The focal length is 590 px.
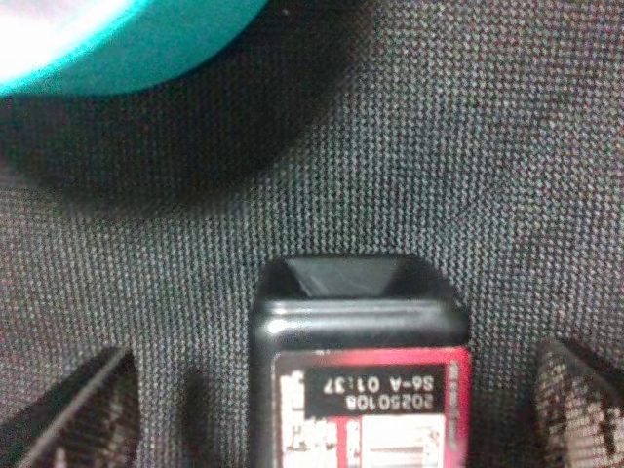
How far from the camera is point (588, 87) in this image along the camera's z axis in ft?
0.427

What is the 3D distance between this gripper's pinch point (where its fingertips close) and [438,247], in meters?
0.043

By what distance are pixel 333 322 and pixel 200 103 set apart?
0.065 m

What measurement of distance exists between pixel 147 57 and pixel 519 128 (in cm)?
8.2

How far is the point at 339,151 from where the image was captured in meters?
0.137

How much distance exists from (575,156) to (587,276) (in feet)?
0.092

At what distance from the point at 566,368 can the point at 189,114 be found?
0.097 meters

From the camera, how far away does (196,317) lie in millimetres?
148

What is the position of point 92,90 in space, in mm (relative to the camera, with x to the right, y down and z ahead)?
(-41, -28, 113)

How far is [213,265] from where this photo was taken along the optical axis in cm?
14.5

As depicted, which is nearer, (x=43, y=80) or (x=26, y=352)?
(x=43, y=80)

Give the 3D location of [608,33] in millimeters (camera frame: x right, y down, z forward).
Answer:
(64, -44, 127)

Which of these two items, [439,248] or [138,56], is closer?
[138,56]

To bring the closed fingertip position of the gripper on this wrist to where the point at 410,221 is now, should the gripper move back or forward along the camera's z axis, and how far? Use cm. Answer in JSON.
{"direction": "forward", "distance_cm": 2.0}

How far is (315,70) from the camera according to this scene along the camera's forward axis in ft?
0.438

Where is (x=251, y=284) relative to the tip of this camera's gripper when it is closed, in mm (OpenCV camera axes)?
(-19, -19, 25)

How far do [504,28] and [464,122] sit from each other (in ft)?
0.069

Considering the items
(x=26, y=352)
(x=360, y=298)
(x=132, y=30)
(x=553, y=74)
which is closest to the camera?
(x=132, y=30)

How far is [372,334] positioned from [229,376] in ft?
0.203

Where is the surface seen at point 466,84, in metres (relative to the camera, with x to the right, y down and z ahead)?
(0.035, -0.034, 0.132)

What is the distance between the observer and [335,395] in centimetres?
10.3

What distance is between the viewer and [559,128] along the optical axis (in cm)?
13.2

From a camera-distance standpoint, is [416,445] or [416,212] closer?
[416,445]

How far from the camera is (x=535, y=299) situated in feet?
0.461

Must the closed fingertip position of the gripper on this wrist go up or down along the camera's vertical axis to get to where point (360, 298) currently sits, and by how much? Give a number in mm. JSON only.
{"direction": "up", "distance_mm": 20}

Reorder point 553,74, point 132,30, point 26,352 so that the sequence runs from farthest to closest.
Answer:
1. point 26,352
2. point 553,74
3. point 132,30

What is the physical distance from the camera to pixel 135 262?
14.6cm
